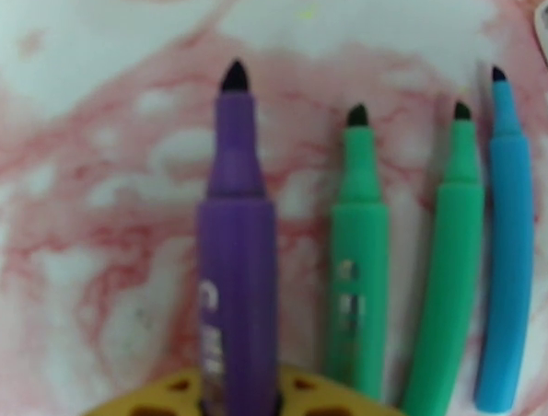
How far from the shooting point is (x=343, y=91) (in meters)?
0.105

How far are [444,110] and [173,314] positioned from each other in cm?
10.1

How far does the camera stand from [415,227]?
0.353 feet

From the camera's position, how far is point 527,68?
12.2 cm

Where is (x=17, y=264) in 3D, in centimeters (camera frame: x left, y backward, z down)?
(6.9, -8.6, 1.6)

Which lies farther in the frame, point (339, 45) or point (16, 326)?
point (339, 45)

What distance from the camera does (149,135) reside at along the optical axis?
0.094 metres

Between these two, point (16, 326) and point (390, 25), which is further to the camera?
point (390, 25)

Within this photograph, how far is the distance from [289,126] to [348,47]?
0.106ft

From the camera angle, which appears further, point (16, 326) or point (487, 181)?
point (487, 181)

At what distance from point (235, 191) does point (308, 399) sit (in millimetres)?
45

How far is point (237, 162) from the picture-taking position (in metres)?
0.065

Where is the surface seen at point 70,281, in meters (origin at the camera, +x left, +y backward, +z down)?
(0.053, -0.089, 0.020)

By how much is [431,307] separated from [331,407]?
4.5 cm

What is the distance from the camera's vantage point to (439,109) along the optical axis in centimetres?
11.1

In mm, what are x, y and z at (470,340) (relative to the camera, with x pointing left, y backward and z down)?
(-67, -111, 45)

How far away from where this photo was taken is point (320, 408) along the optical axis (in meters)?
0.070

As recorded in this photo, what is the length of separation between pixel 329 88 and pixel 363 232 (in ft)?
0.136

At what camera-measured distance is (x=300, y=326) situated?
0.328 ft

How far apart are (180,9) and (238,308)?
8.4 cm

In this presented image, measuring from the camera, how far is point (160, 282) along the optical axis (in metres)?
0.094
